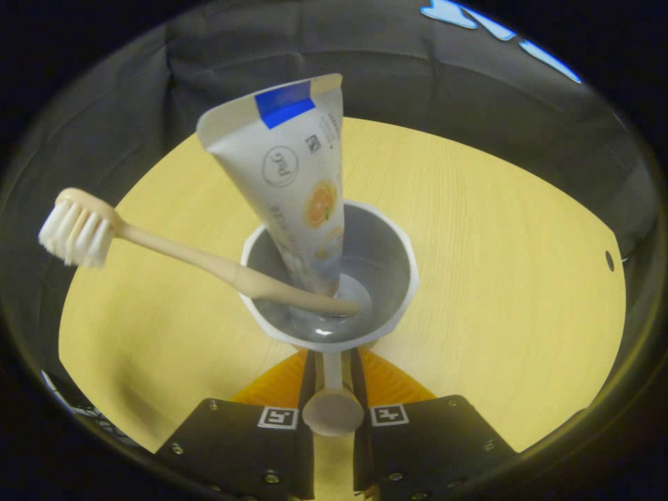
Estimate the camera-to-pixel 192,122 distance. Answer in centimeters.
56.5
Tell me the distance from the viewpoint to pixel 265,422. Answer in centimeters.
5.3
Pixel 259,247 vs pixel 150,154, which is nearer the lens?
pixel 259,247
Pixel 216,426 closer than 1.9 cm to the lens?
No
